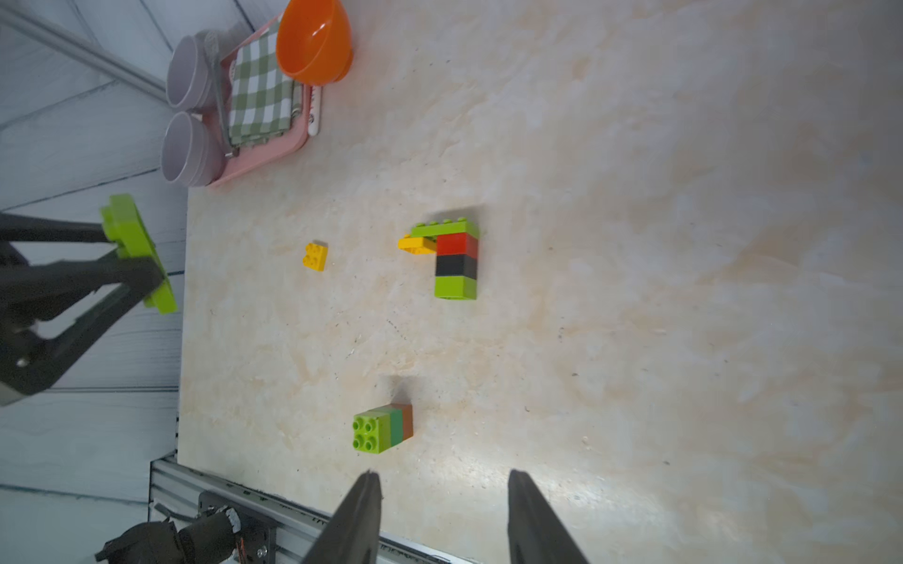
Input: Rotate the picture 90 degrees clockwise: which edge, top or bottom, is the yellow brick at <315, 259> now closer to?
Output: Top
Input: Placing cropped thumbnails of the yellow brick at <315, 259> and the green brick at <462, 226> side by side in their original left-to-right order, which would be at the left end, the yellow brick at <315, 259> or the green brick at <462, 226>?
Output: The yellow brick
